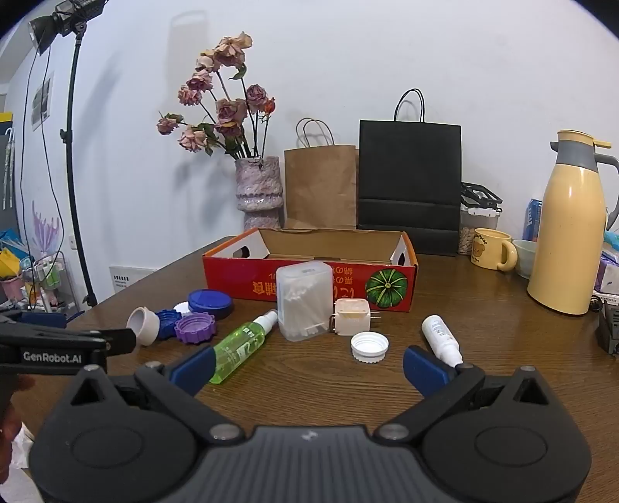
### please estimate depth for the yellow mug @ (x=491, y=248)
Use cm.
54.3 centimetres.

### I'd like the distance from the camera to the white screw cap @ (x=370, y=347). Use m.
0.295 metres.

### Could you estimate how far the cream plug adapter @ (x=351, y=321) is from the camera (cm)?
33.8 centimetres.

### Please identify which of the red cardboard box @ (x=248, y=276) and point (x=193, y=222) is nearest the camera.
The red cardboard box @ (x=248, y=276).

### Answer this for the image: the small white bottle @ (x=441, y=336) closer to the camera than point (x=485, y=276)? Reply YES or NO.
YES.

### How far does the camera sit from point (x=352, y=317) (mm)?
337 millimetres.

